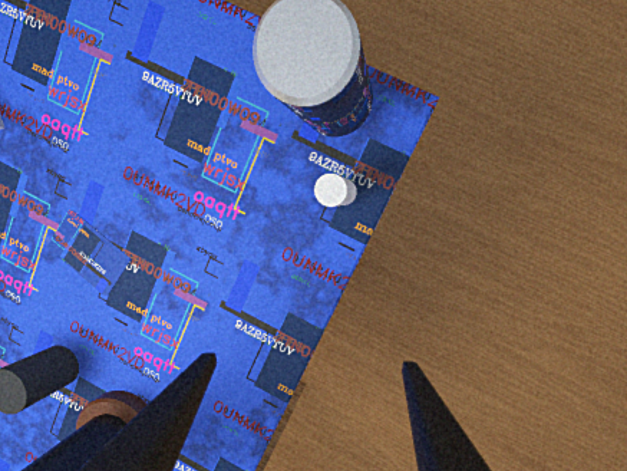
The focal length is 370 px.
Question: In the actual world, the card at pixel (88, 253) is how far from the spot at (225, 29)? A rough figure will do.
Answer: 11 inches

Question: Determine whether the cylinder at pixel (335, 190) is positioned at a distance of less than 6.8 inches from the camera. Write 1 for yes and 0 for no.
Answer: 0

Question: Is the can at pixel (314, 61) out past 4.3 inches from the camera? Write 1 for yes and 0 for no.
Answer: 1

